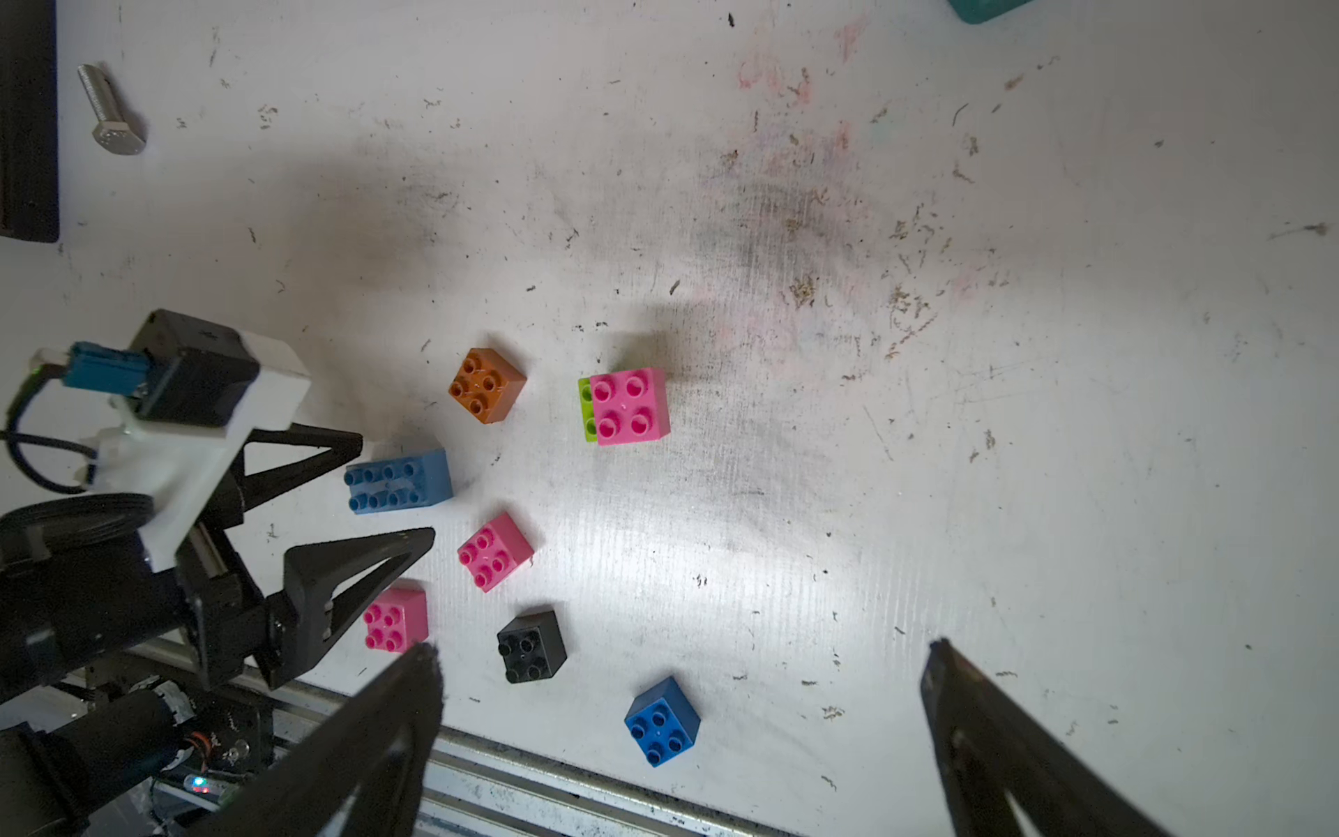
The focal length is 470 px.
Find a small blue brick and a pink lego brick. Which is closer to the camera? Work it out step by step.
Small blue brick: at (411, 480), depth ≈ 29.8 cm
Pink lego brick: at (630, 399), depth ≈ 21.8 cm
Depths: 21.8 < 29.8
Closer: pink lego brick
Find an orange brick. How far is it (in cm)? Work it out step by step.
Pixel: (485, 388)
Edge pixels: (460, 369), (513, 402)
Apparent size = √((513 - 460)² + (402 - 369)²) = 62 px
Actual size ≈ 3.6 cm
Depth = focal length · actual size / apparent size = 470 · 3.6 / 62 = 27.3 cm
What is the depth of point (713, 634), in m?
0.28
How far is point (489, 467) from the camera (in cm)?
30.5
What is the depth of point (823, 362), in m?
0.25
